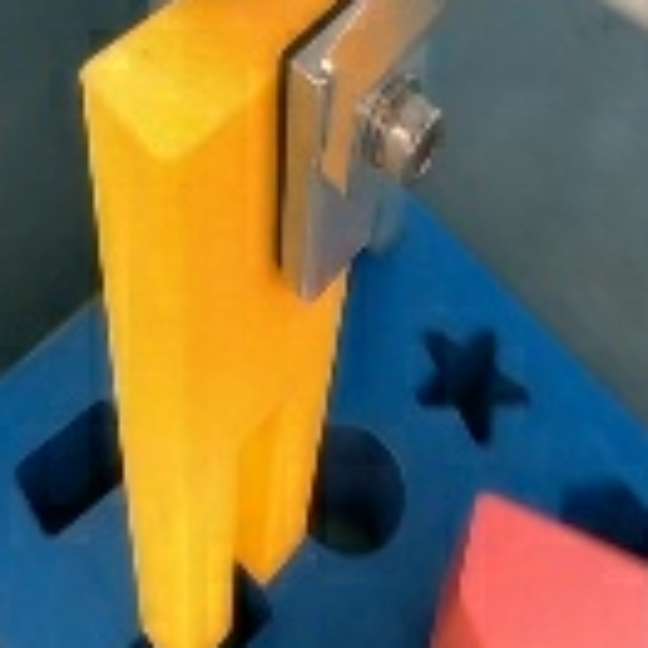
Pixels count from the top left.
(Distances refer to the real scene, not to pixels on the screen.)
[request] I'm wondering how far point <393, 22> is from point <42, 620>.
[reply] 7.8 inches
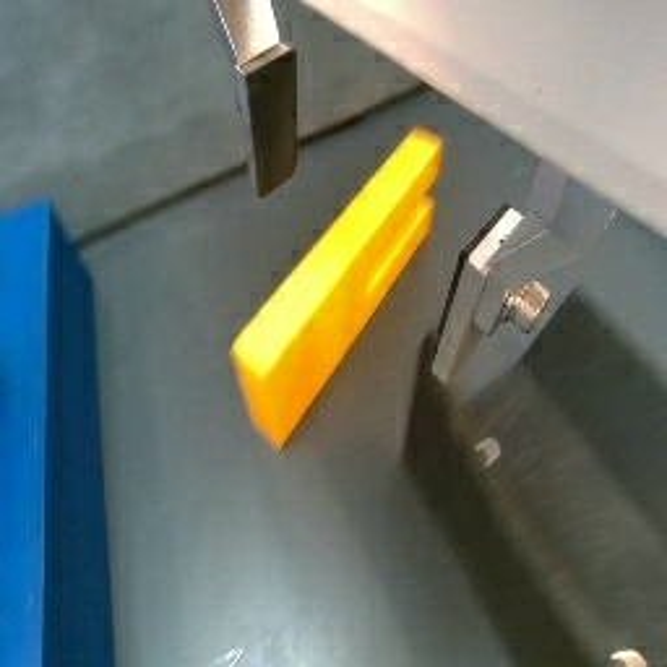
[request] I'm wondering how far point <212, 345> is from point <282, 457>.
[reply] 2.8 inches
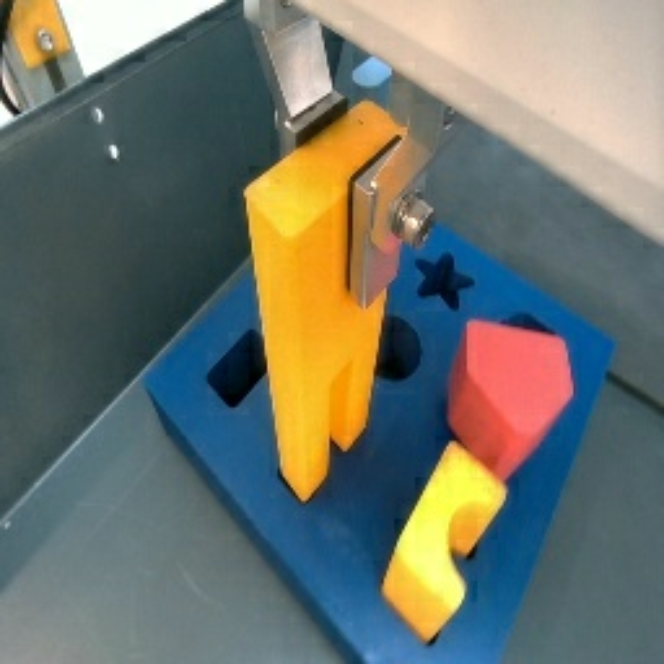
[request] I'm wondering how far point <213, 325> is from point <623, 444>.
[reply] 12.0 inches
